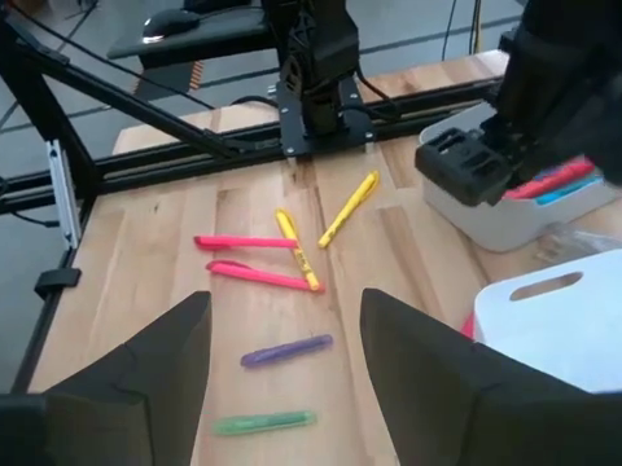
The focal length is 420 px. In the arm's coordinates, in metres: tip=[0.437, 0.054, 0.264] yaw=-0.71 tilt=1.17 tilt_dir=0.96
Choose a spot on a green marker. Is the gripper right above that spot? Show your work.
Green marker: pixel (240, 425)
Spot straight below the gripper: below the picture
Offset right in the picture ≈ -0.084 m
Offset up in the picture ≈ 0.081 m
Picture right, in the arm's axes = (cos(yaw), sin(yaw)) = (cos(-0.71), sin(-0.71)) = (0.758, -0.652)
Picture up, in the arm's axes = (-sin(yaw), cos(yaw)) = (0.652, 0.758)
Move = offset right × picture right + offset up × picture up = -0.084 × (0.758, -0.652) + 0.081 × (0.652, 0.758) = (-0.011, 0.116) m
New position = tip + move = (0.437, 0.054) + (-0.011, 0.116) = (0.426, 0.170) m
Length of the move = √((-0.011)² + 0.116²) = 0.117 m
Lined up (within 0.02 m)? 0.117 ≥ 0.02, so no
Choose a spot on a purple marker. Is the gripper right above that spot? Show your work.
Purple marker: pixel (271, 355)
Spot straight below the gripper: below the picture
Offset right in the picture ≈ -0.053 m
Offset up in the picture ≈ 0.142 m
Picture right, in the arm's axes = (cos(yaw), sin(yaw)) = (cos(-0.71), sin(-0.71)) = (0.758, -0.652)
Picture up, in the arm's axes = (-sin(yaw), cos(yaw)) = (0.652, 0.758)
Move = offset right × picture right + offset up × picture up = -0.053 × (0.758, -0.652) + 0.142 × (0.652, 0.758) = (0.052, 0.142) m
New position = tip + move = (0.437, 0.054) + (0.052, 0.142) = (0.489, 0.196) m
Length of the move = √(0.052² + 0.142²) = 0.151 m
Lined up (within 0.02 m)? 0.151 ≥ 0.02, so no
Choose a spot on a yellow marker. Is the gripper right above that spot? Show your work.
Yellow marker: pixel (369, 185)
Spot straight below the gripper: below the picture
Offset right in the picture ≈ 0.082 m
Offset up in the picture ≈ 0.354 m
Picture right, in the arm's axes = (cos(yaw), sin(yaw)) = (cos(-0.71), sin(-0.71)) = (0.758, -0.652)
Picture up, in the arm's axes = (-sin(yaw), cos(yaw)) = (0.652, 0.758)
Move = offset right × picture right + offset up × picture up = 0.082 × (0.758, -0.652) + 0.354 × (0.652, 0.758) = (0.293, 0.215) m
New position = tip + move = (0.437, 0.054) + (0.293, 0.215) = (0.730, 0.269) m
Length of the move = √(0.293² + 0.215²) = 0.363 m
Lined up (within 0.02 m)? 0.363 ≥ 0.02, so no
